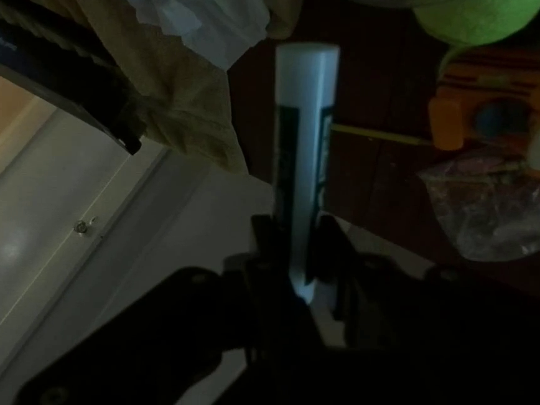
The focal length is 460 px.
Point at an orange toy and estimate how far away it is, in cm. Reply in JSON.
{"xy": [522, 99], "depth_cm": 25.2}
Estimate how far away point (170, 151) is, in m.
2.313
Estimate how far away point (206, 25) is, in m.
0.443
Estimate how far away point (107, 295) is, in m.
2.106
